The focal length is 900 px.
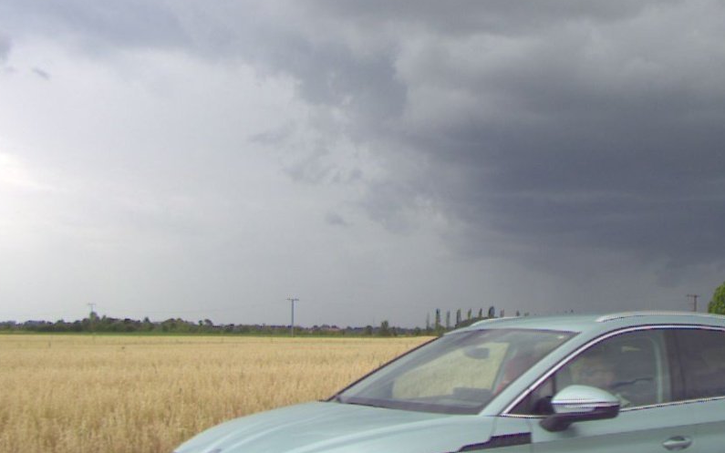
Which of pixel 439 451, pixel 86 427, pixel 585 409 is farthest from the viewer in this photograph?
pixel 86 427

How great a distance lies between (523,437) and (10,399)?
627cm

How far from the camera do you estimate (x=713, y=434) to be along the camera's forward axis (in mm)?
4722

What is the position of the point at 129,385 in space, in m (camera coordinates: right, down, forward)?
(-2.71, 1.78, 10.42)

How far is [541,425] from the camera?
4.30 meters

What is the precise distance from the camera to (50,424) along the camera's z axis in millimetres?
8232

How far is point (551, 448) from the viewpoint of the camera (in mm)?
4195

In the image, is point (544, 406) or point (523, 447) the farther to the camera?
point (544, 406)

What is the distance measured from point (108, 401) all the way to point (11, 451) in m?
1.92

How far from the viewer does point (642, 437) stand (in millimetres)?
4435

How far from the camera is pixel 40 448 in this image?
8.01 m

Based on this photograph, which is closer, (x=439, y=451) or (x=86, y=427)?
(x=439, y=451)

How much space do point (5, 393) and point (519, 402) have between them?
618cm

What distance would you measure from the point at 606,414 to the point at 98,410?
6142 millimetres

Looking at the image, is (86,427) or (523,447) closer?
(523,447)

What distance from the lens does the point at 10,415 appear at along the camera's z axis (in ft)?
27.4

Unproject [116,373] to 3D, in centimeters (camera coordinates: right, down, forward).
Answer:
(-308, 178, 1126)

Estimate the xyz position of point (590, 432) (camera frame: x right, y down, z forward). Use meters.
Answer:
(1.14, 0.99, 4.38)

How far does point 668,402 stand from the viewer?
184 inches

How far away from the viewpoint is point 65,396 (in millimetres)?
8956

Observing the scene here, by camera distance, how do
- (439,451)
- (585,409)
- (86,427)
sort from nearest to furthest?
(439,451) → (585,409) → (86,427)

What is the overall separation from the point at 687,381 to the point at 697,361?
0.15m

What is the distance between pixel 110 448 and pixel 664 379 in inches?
201
